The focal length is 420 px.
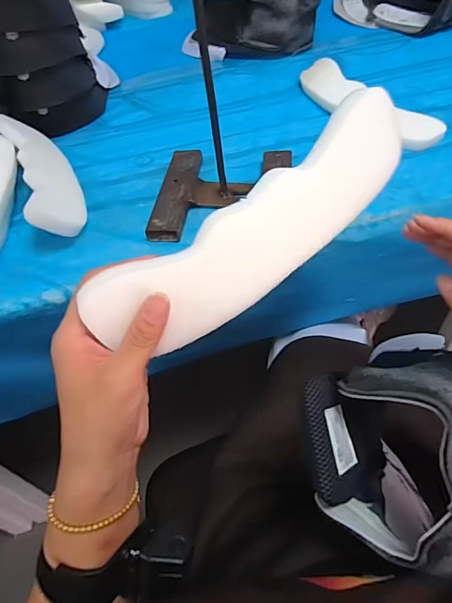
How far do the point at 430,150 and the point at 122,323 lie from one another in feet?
1.671

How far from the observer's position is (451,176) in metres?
0.517

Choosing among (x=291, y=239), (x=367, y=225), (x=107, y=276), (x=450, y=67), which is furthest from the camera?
(x=450, y=67)

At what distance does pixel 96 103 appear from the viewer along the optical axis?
688mm

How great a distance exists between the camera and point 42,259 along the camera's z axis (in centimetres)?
49.3

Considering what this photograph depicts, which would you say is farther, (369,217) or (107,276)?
(369,217)

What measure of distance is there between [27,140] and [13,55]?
11.8cm

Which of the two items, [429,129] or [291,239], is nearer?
[291,239]

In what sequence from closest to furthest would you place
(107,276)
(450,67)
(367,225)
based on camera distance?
(107,276) → (367,225) → (450,67)

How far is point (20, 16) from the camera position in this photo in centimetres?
52.2

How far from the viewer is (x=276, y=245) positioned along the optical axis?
29.9 centimetres

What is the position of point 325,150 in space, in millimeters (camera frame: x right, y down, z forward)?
(72, -110, 285)

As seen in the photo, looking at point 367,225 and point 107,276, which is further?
point 367,225

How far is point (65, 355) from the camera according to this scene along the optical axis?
27.9cm

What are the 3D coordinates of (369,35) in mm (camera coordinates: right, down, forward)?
(308, -574, 819)

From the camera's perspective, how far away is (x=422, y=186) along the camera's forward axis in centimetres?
51.2

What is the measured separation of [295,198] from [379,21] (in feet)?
2.643

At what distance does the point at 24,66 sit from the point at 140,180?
23.4 centimetres

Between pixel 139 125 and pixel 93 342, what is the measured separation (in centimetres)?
51.6

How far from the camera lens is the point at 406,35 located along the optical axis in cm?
79.1

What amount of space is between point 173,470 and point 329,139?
53.4 cm

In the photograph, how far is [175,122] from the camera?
2.207 ft

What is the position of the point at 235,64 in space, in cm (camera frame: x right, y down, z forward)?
(2.0, -47.2, 77.1)
